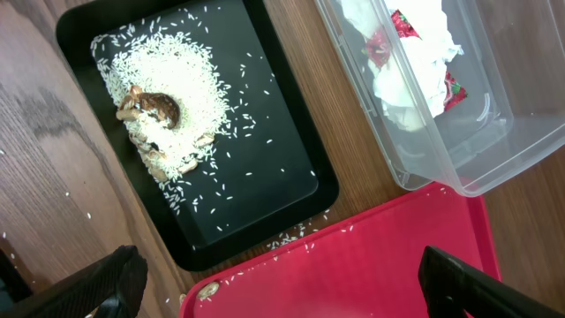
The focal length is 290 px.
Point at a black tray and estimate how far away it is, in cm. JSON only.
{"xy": [279, 198], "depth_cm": 34.0}
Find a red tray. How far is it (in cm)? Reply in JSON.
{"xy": [342, 274], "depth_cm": 36.5}
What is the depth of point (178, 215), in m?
0.319
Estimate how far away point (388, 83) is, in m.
0.323
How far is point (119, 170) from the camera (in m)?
0.303
